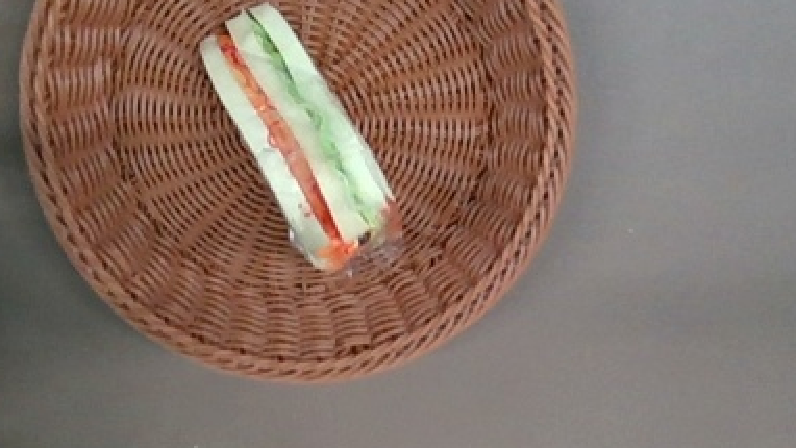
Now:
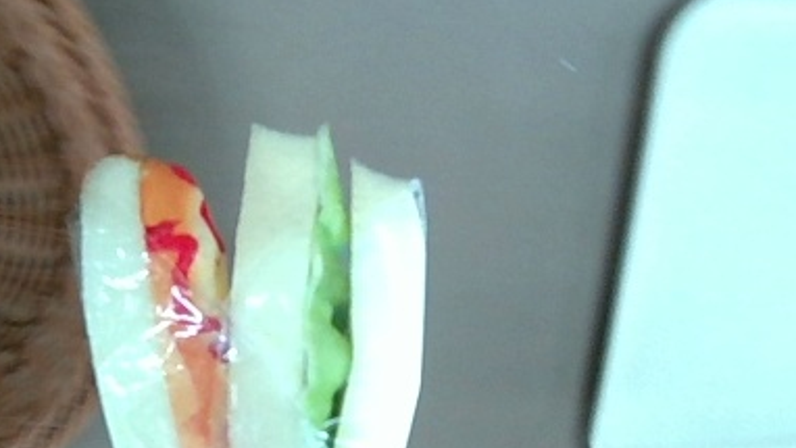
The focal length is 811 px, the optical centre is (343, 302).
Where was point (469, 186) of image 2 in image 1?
[786, 111]
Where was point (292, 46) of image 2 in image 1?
[656, 6]
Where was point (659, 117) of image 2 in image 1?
out of view
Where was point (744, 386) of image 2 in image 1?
out of view
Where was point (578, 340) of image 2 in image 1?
out of view
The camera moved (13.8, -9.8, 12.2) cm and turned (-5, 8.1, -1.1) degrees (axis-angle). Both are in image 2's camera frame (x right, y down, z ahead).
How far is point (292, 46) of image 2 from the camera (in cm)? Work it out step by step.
Same point in image 1: (656, 6)
Lens distortion: small
Without the rotation = (656, 6) rotated by (5, -8.1, 1.1) degrees = (545, -57)
Disparity in x = 545 − 292 = 253 px
Pixels from centre = 545 − 343 = 202 px
Depth = (focal length × move right − pixels from centre × move ahead) / disparity = (811 × 13.8 − 202 × 12.2) / 253 = (11191.8 − 2464.4) / 253 = 8727.4 / 253 = 34.5 cm
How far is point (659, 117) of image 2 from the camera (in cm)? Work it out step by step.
Same point in image 1: out of view, so can't triangulate
Depth ≈ 36.6 cm
